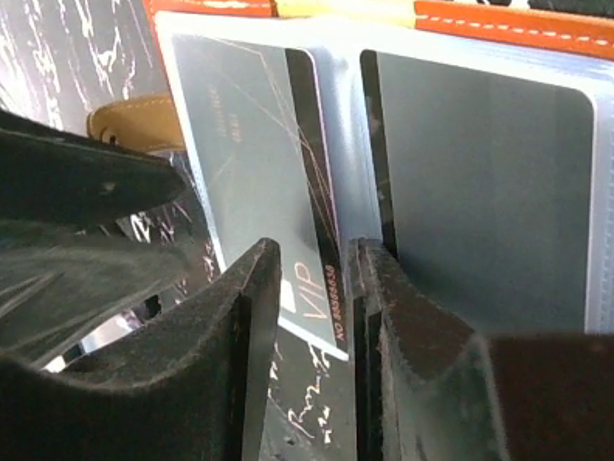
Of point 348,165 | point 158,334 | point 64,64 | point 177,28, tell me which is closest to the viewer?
point 158,334

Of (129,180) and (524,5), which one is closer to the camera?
(524,5)

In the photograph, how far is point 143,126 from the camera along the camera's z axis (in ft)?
0.670

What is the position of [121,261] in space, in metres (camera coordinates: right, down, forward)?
(-0.050, 0.008, 0.171)

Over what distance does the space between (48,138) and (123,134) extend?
0.083 feet

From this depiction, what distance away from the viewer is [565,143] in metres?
0.087

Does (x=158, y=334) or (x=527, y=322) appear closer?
(x=158, y=334)

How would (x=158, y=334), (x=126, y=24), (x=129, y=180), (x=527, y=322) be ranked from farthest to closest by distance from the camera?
(x=126, y=24), (x=129, y=180), (x=527, y=322), (x=158, y=334)

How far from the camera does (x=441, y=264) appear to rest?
4.89 inches

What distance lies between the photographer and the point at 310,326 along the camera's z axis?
17.8 centimetres

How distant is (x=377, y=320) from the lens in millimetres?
96

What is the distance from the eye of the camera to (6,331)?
0.577 ft

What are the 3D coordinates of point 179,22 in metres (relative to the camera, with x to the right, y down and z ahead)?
(-0.033, -0.054, 0.157)

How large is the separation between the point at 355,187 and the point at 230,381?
0.207 ft

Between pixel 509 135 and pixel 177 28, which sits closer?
pixel 509 135

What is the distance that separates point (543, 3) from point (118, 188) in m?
0.152

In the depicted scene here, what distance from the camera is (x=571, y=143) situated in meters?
0.086

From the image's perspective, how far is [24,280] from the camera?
165 mm

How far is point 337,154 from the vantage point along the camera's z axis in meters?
0.135

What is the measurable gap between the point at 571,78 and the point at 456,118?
25 mm

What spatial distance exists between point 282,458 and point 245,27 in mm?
242

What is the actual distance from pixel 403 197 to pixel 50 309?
0.108 m

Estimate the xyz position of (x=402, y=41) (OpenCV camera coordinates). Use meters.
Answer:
(0.017, -0.035, 0.108)
